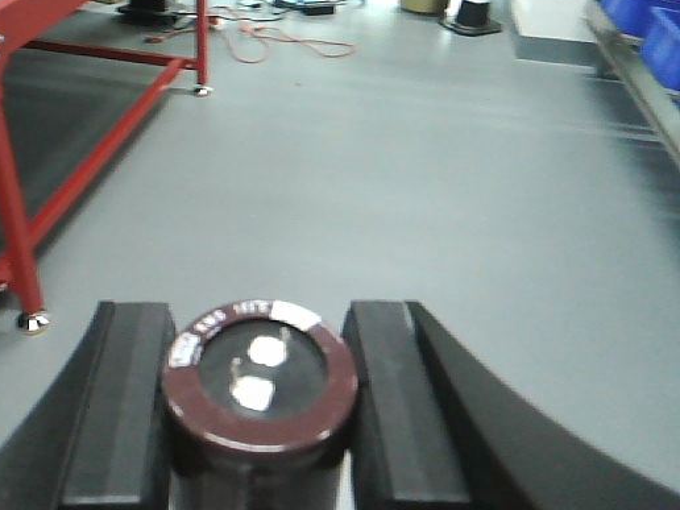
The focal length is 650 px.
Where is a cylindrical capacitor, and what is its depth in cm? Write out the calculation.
Location: (260, 381)
Edges: (168, 404), (353, 404)
Size in the image = 353 - 168 = 185 px
True size ≈ 2.7 cm
Distance = focal length * true size / size in the image = 650 * 2.7 / 185 = 9.5 cm
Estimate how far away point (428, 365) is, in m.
0.10
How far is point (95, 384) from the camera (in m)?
0.10
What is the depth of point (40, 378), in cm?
143.8
